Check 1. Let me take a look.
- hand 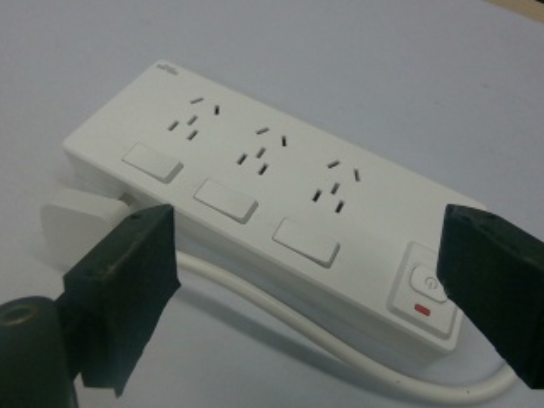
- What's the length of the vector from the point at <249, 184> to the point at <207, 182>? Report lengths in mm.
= 20
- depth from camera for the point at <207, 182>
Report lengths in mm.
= 185
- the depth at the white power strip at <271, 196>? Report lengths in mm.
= 185
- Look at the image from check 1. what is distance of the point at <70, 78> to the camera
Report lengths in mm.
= 250
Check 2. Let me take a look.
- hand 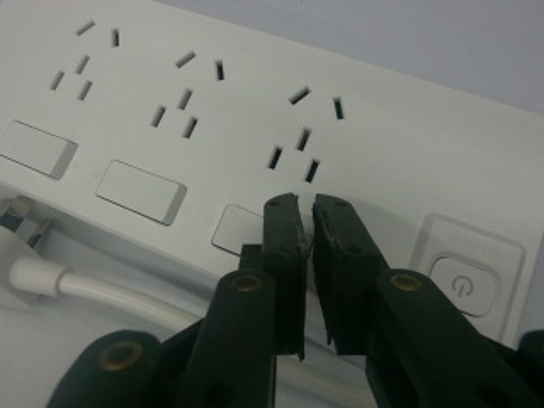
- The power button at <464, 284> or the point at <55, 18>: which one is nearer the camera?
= power button at <464, 284>
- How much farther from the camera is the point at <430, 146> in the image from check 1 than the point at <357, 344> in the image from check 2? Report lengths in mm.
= 170
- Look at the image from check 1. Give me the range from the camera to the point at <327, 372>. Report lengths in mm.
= 167
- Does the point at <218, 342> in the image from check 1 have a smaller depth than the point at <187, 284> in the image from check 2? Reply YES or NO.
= NO
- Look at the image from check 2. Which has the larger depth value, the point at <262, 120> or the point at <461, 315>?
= point at <262, 120>
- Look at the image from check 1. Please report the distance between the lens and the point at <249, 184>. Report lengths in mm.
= 187
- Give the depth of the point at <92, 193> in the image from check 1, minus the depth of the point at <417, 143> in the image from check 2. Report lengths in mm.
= 90
